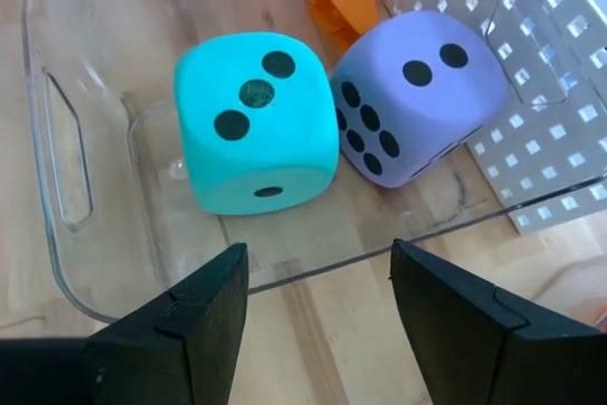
> In the direction the gripper is pointing, how far off is the purple die near column 420, row 88? I need it in centimeters. Round it.
around 11cm
> Which direction and how far sideways to align the fingertips with the purple die near column 420, row 88? I need it in centimeters. Round it.
6cm right
> Where is the teal die near column 253, row 93 left-right relative to the gripper fingers, and how far? I need it in centimeters. Round it.
3cm left
> Project the fingertip-to-teal die near column 253, row 93 vector onto the approach axis: how long is it? I need it in centimeters. Round it.
around 10cm
> I'd like to know the vertical offset, gripper frame, from my fingers' line to the purple die near column 420, row 88. I need it in centimeters. Round it.
4cm up
> Which vertical way does the arm shift, in its camera's picture, to aim straight at the teal die near column 253, row 93?
up
